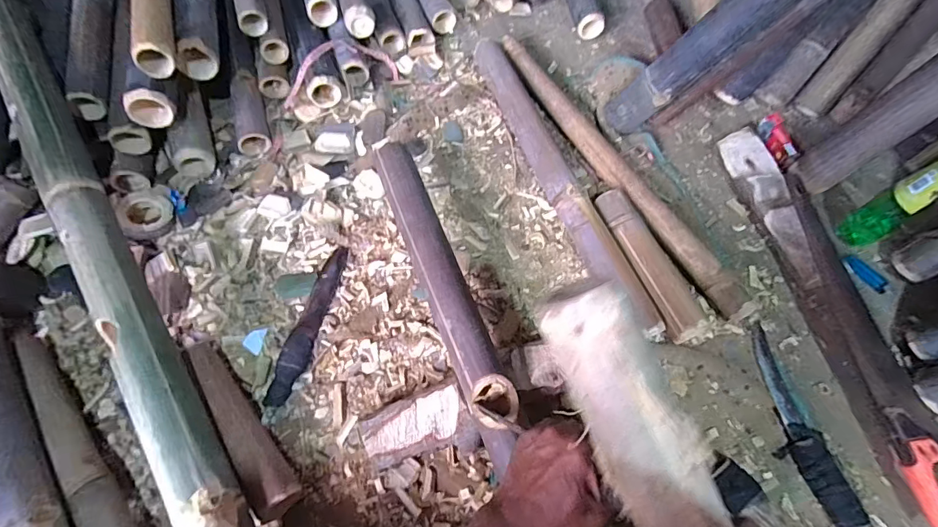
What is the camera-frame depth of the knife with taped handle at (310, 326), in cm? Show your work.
Edges: (338, 247), (276, 407)
Real size parallel to the image plane ≈ 25.4 cm
Size in pixels = √((338 - 276)² + (407 - 247)²) = 172 px
Focal length ≈ 450 px
Distance = focal length × real size / size in pixels = 450 × 25.4 / 172 = 66.5 cm
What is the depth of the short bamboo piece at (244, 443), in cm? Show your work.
Edges: (201, 342), (281, 519)
Real size parallel to the image plane ≈ 25.3 cm
Size in pixels = √((281 - 201)² + (519 - 342)²) = 194 px
Distance = focal length × real size / size in pixels = 450 × 25.3 / 194 = 58.7 cm
